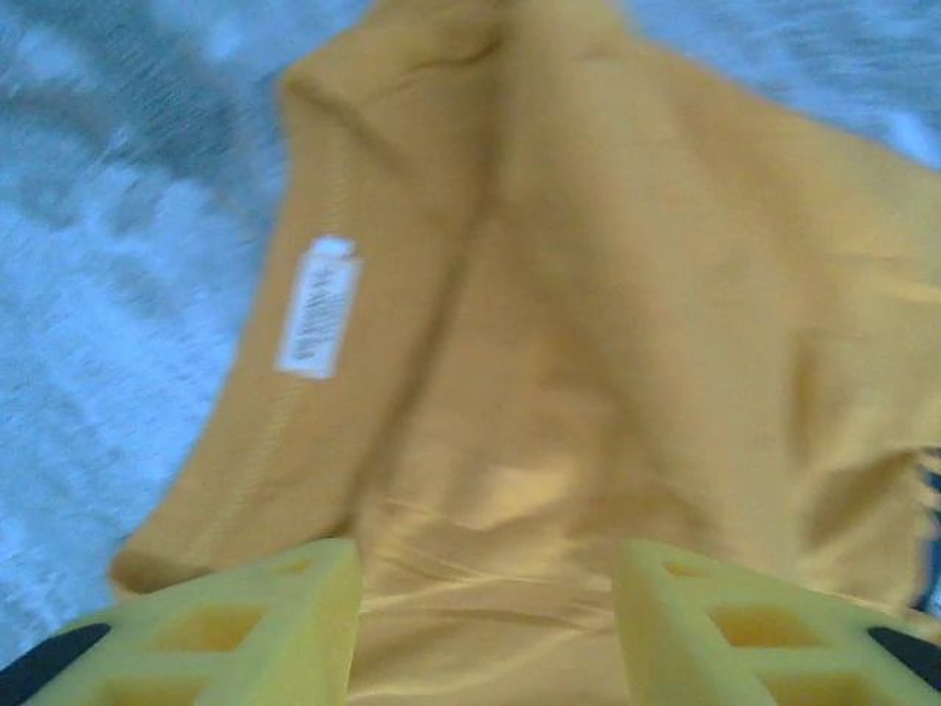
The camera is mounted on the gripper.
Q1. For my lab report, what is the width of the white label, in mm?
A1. 18

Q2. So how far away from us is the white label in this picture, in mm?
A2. 186

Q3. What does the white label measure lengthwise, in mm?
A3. 46

